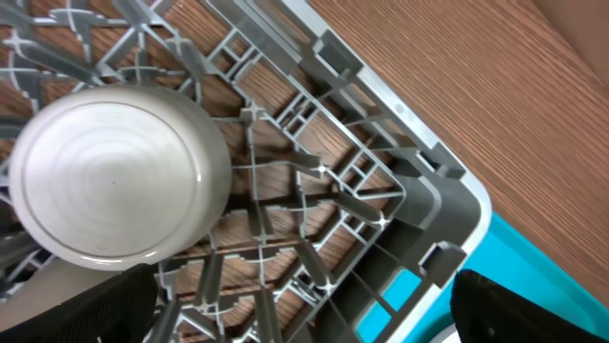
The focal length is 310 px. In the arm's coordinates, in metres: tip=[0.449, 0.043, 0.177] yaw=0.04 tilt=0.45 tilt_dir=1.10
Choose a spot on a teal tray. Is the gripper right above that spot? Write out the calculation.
Teal tray: at (506, 258)
Where the gripper would land: (262, 210)
Offset right in the image ≈ 0.269 m
Offset up in the image ≈ -0.071 m
Image right, in the arm's axes = (cos(yaw), sin(yaw)) = (cos(0.04), sin(0.04)) = (0.999, 0.040)
Image up, in the arm's axes = (-sin(yaw), cos(yaw)) = (-0.040, 0.999)
Move = offset right × image right + offset up × image up = 0.269 × (0.999, 0.040) + (-0.071) × (-0.040, 0.999) = (0.272, -0.060) m
New position = tip + move = (0.449, 0.043) + (0.272, -0.060) = (0.721, -0.017) m
Length of the move = √(0.272² + (-0.060)²) = 0.279 m
Lined up (within 0.02 m)? 0.279 ≥ 0.02, so no
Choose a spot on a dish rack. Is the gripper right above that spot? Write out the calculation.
Dish rack: at (398, 196)
Where the gripper would land: (262, 210)
Offset right in the image ≈ 0.128 m
Offset up in the image ≈ 0.001 m
Image right, in the arm's axes = (cos(yaw), sin(yaw)) = (cos(0.04), sin(0.04)) = (0.999, 0.040)
Image up, in the arm's axes = (-sin(yaw), cos(yaw)) = (-0.040, 0.999)
Move = offset right × image right + offset up × image up = 0.128 × (0.999, 0.040) + 0.001 × (-0.040, 0.999) = (0.128, 0.006) m
New position = tip + move = (0.449, 0.043) + (0.128, 0.006) = (0.577, 0.049) m
Length of the move = √(0.128² + 0.006²) = 0.128 m
Lined up (within 0.02 m)? 0.128 ≥ 0.02, so no
